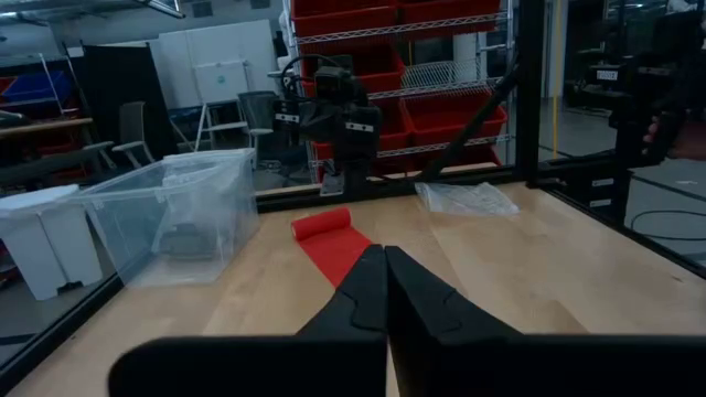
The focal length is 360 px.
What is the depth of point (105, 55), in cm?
372.0
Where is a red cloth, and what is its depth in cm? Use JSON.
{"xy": [334, 244], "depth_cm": 57.2}
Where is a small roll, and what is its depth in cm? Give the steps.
Location: (329, 221)
Endpoints: (292, 232), (350, 215)
Size in the image = √((350 - 292)² + (232 - 215)²) = 60 px
Actual size ≈ 10.5 cm
Depth = focal length · actual size / size in the image = 360 · 10.5 / 60 = 63.0 cm
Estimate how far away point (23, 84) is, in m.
3.950
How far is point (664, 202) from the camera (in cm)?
236.4
